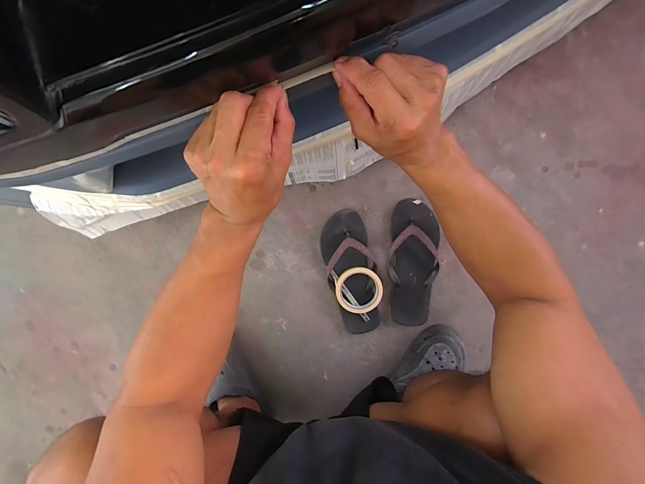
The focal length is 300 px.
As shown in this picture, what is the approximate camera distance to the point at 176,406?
0.907 ft

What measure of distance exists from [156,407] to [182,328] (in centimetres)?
6.8

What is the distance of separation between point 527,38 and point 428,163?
12.61 inches

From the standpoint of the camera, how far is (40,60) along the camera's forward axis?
192 millimetres

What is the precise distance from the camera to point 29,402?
74.4 centimetres

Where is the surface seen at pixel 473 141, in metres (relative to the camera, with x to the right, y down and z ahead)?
(0.322, -0.215, 0.641)

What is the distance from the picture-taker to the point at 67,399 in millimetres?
733

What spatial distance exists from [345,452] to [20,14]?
0.43 meters

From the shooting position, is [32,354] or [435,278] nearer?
[435,278]

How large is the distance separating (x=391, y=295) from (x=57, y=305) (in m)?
0.80

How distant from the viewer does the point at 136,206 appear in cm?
49.6

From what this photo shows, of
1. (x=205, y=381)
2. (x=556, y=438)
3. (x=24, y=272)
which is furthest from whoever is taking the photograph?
(x=24, y=272)

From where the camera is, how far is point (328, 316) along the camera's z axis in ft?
2.27

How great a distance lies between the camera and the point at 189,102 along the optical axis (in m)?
0.26

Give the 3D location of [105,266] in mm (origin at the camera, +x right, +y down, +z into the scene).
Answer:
(-514, 57, 711)

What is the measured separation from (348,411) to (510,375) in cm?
38.4

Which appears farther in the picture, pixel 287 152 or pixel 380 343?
pixel 380 343

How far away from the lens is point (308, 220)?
0.67m

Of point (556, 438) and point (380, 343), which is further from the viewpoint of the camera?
point (380, 343)

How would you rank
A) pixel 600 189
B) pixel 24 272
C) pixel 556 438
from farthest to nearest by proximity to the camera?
pixel 24 272 > pixel 600 189 > pixel 556 438

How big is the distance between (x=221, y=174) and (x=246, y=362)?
57.2 cm

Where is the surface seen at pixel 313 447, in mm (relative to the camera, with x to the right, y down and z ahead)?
(-10, 234, 342)

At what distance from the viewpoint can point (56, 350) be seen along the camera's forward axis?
28.72 inches
